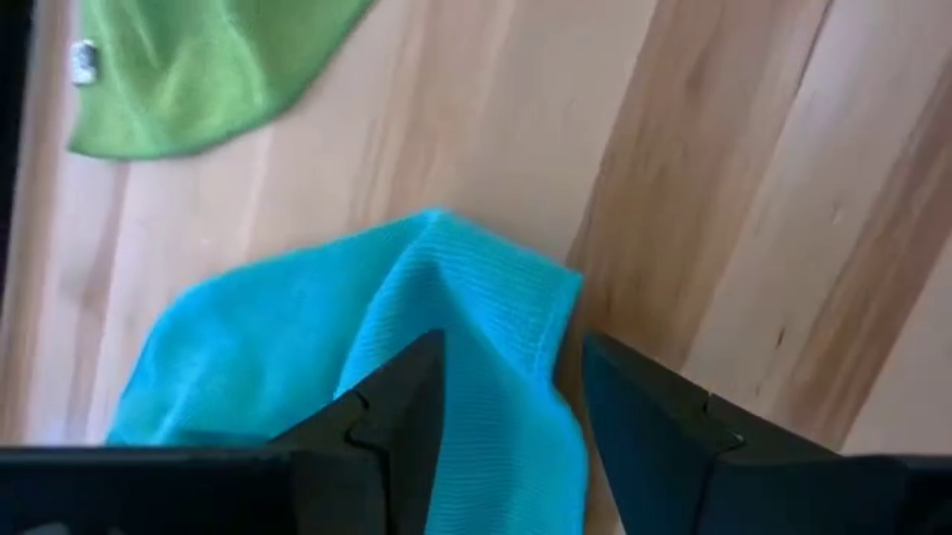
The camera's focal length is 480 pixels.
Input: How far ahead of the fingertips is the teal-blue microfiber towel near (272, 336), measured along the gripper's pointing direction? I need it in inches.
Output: Approximately 2.9 inches
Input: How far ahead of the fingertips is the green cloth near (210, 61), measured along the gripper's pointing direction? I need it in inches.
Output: Approximately 5.0 inches
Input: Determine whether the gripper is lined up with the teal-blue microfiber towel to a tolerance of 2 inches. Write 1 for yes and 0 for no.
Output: 0
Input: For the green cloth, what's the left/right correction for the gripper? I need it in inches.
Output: Left: 5.0 inches
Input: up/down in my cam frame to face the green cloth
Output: Up
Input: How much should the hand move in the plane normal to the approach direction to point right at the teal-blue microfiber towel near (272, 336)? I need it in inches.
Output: Left: 3.6 inches, down: 1.4 inches
